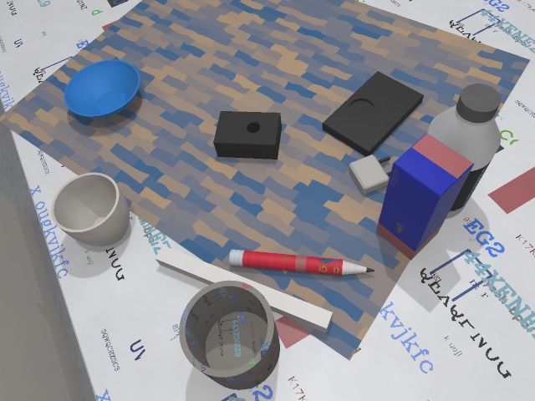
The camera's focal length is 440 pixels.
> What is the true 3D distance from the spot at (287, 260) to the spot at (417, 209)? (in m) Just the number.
0.134
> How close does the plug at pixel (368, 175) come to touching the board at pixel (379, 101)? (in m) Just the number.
0.005
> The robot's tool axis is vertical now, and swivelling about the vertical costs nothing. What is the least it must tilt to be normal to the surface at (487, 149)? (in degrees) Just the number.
60
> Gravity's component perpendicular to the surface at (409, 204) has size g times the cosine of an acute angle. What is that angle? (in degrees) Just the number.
90
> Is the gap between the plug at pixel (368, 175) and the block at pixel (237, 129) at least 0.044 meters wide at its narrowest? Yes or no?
Yes
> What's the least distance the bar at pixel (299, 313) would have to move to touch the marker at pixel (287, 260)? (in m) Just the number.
0.009
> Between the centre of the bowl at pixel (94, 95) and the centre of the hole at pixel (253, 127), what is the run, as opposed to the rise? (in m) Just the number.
0.212
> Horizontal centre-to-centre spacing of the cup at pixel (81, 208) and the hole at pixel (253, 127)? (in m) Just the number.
0.196
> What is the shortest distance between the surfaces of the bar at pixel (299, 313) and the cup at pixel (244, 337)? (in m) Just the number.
0.006
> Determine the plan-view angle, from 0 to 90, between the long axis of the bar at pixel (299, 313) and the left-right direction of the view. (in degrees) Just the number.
24
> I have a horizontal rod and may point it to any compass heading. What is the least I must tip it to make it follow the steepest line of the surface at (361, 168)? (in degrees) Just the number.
0
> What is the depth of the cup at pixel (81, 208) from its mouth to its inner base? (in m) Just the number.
0.058
